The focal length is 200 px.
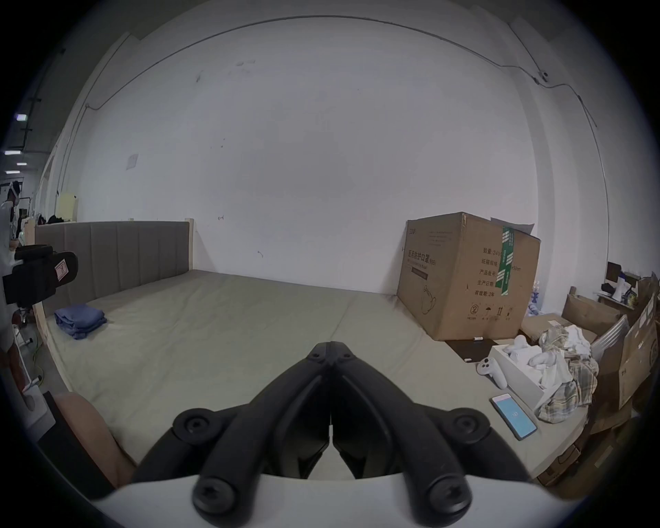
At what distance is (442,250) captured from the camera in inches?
27.99

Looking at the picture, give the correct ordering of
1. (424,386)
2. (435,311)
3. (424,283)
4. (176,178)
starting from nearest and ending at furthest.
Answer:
1. (424,386)
2. (435,311)
3. (424,283)
4. (176,178)

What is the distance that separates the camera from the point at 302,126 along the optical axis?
1106 millimetres

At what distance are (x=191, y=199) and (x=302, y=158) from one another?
90.1cm

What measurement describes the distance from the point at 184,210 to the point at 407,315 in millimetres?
1689

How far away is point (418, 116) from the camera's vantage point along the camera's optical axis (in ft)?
3.447

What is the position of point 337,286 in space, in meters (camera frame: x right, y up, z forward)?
(0.051, -0.146, 1.264)

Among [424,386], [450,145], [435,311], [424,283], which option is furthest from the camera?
[450,145]

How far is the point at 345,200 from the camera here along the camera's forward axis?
46.42 inches

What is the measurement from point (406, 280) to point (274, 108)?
1495mm

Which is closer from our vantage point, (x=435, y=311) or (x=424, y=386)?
(x=424, y=386)

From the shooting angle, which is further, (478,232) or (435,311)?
(435,311)

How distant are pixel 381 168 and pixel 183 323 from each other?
4.326 feet

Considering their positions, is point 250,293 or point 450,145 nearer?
point 250,293

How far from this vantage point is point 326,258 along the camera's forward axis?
1.240 meters

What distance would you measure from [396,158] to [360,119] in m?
0.373

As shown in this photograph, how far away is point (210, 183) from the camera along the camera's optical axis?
1.182 m

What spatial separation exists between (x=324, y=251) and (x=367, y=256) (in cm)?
27.6

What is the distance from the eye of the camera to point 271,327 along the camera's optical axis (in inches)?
25.13

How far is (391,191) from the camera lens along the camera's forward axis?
1.156m

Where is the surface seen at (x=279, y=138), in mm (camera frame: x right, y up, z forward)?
(-339, 860, 1123)

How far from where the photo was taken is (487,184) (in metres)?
1.094

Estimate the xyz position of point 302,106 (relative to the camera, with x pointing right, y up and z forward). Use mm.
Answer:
(-192, 1115, 1080)
